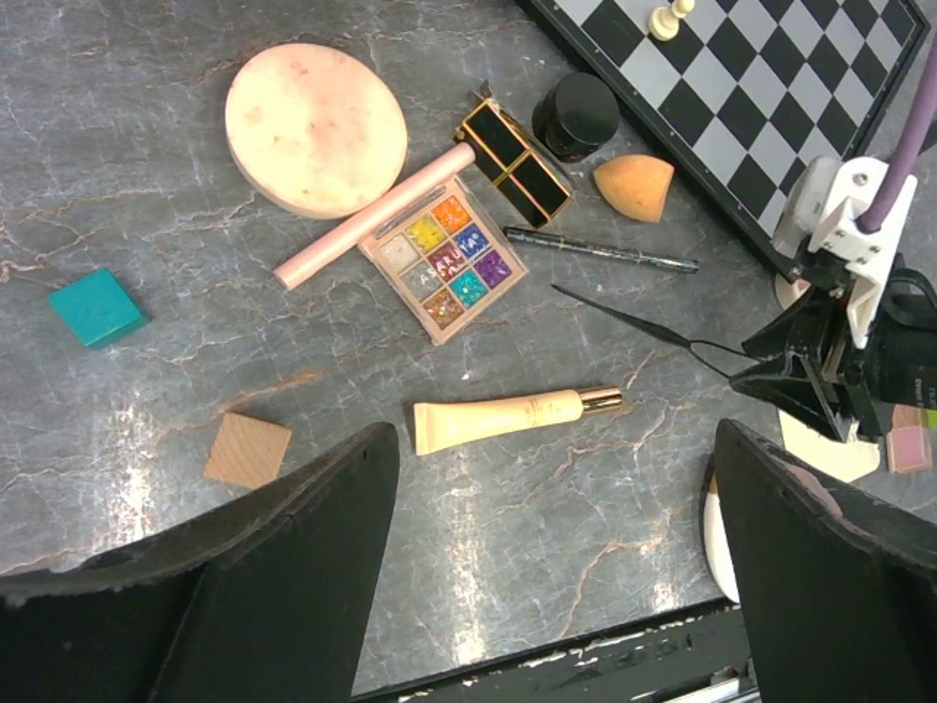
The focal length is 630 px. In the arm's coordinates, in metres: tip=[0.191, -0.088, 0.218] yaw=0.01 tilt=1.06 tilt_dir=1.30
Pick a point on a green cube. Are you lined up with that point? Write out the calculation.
Green cube: pixel (92, 303)
Going straight down, the gripper lands at: (382, 431)
Offset right in the image ≈ -0.127 m
Offset up in the image ≈ 0.054 m
Image right, in the arm's axes = (cos(yaw), sin(yaw)) = (cos(0.01), sin(0.01)) = (1.000, 0.010)
Image up, in the arm's axes = (-sin(yaw), cos(yaw)) = (-0.010, 1.000)
Move = offset right × image right + offset up × image up = -0.127 × (1.000, 0.010) + 0.054 × (-0.010, 1.000) = (-0.128, 0.053) m
Target = tip + move = (0.191, -0.088) + (-0.128, 0.053) = (0.063, -0.035) m
Distance to move = √((-0.128)² + 0.053²) = 0.139 m
Lined up (within 0.02 m)? 0.139 ≥ 0.02, so no
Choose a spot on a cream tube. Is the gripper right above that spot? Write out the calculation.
Cream tube: pixel (450, 423)
Going straight down, the gripper lands at: (382, 431)
Offset right in the image ≈ 0.033 m
Offset up in the image ≈ 0.004 m
Image right, in the arm's axes = (cos(yaw), sin(yaw)) = (cos(0.01), sin(0.01)) = (1.000, 0.010)
Image up, in the arm's axes = (-sin(yaw), cos(yaw)) = (-0.010, 1.000)
Move = offset right × image right + offset up × image up = 0.033 × (1.000, 0.010) + 0.004 × (-0.010, 1.000) = (0.033, 0.004) m
Target = tip + move = (0.191, -0.088) + (0.033, 0.004) = (0.224, -0.084) m
Distance to move = √(0.033² + 0.004²) = 0.033 m
Lined up (within 0.02 m)? 0.033 ≥ 0.02, so no
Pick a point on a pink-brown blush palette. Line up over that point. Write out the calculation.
Pink-brown blush palette: pixel (445, 259)
Going straight down, the gripper lands at: (382, 431)
Offset right in the image ≈ 0.031 m
Offset up in the image ≈ 0.095 m
Image right, in the arm's axes = (cos(yaw), sin(yaw)) = (cos(0.01), sin(0.01)) = (1.000, 0.010)
Image up, in the arm's axes = (-sin(yaw), cos(yaw)) = (-0.010, 1.000)
Move = offset right × image right + offset up × image up = 0.031 × (1.000, 0.010) + 0.095 × (-0.010, 1.000) = (0.030, 0.095) m
Target = tip + move = (0.191, -0.088) + (0.030, 0.095) = (0.221, 0.007) m
Distance to move = √(0.030² + 0.095²) = 0.100 m
Already lined up (within 0.02 m)? 0.100 ≥ 0.02, so no
